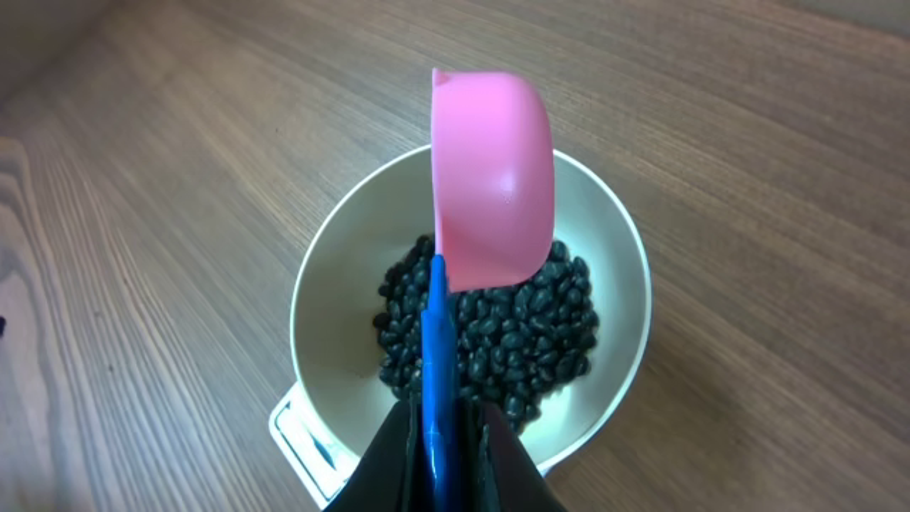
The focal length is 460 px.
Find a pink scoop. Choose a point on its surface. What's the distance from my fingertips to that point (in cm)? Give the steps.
Where the fingertips would meet: at (449, 424), depth ~ 9.5 cm
Pink scoop: at (494, 199), depth ~ 12.5 cm
Ahead = object depth - fingertip depth = 12.5 - 9.5 = 3.0 cm
Right of the fingertips ~ 1.2 cm
Down from the fingertips ~ -5.0 cm
Distance = sqrt(ahead**2 + right**2 + down**2) = sqrt(3.0**2 + 1.2**2 + (-5.0)**2) = 6.0 cm
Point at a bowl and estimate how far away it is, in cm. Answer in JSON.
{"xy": [380, 218], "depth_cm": 26.5}
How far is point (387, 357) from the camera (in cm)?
26.1
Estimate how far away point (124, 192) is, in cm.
48.0
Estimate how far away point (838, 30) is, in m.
0.316
